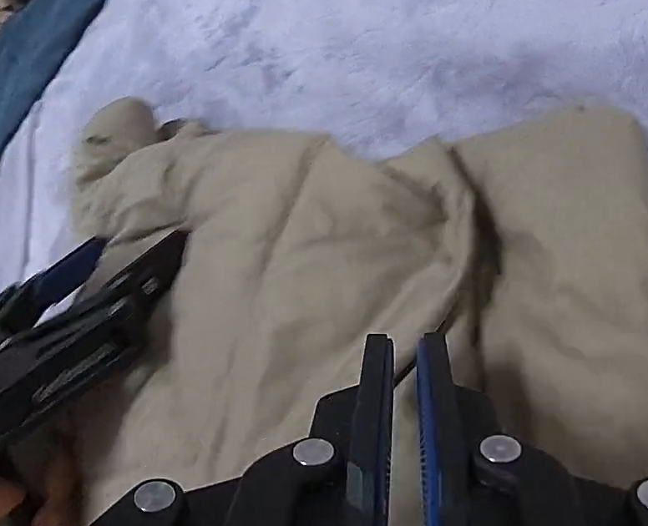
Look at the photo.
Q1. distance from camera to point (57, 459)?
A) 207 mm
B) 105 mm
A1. A

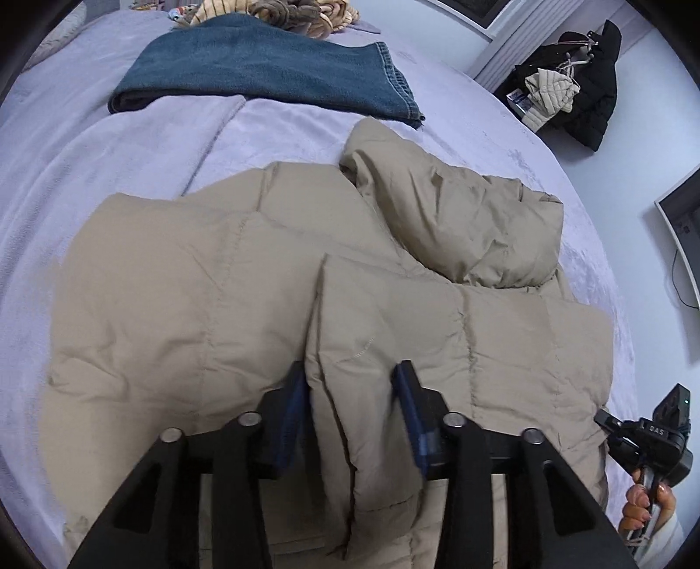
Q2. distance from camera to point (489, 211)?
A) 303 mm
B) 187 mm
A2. B

